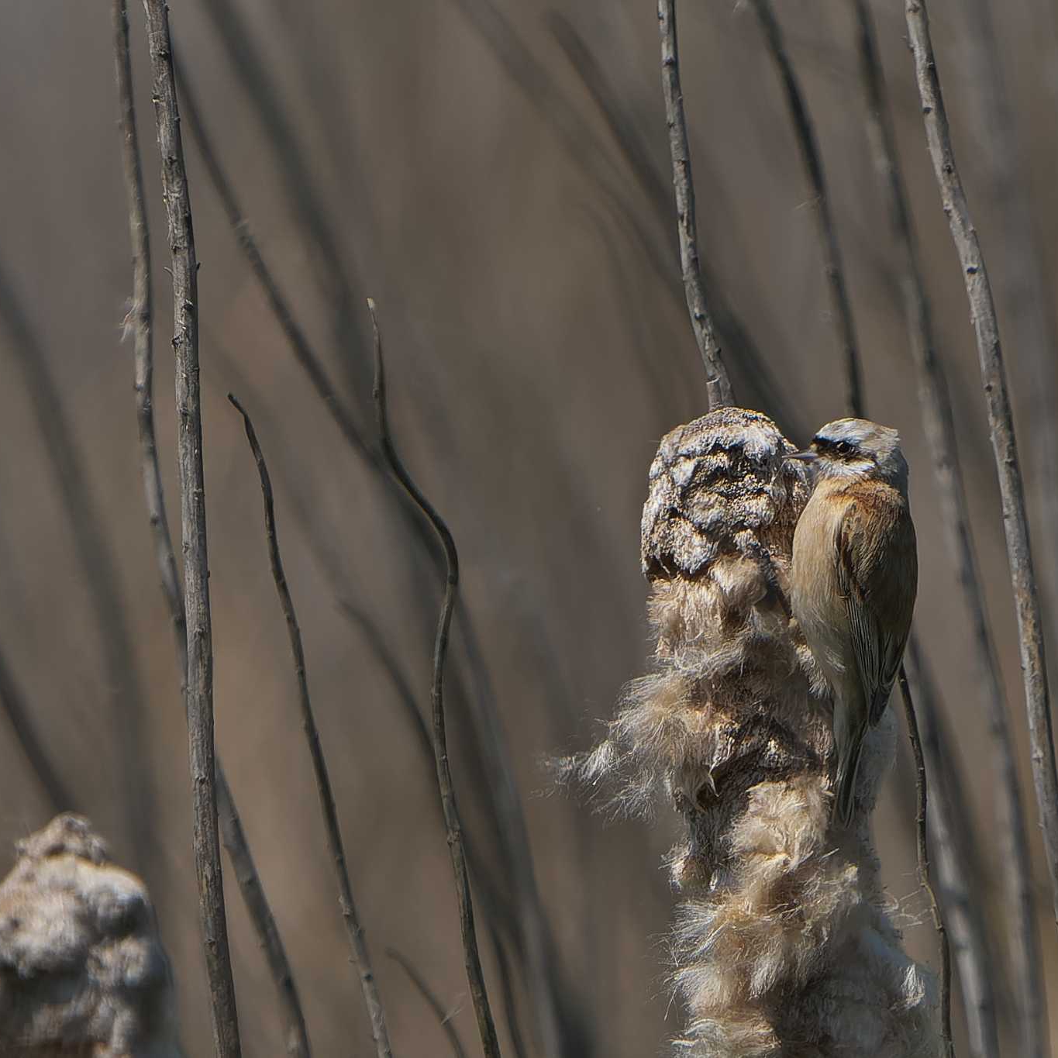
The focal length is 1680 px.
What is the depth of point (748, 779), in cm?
41.2
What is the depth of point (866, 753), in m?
0.416
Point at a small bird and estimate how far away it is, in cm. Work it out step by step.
Location: (856, 581)
Edges: (847, 822), (856, 419)
Span in the image = √((856 − 847)² + (822 − 419)²) = 403 px
Real span ≈ 10.0 cm
Distance = focal length × real span ÷ span in the image = 1680 × 10.0 ÷ 403 = 41.7 cm
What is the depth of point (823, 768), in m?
0.416
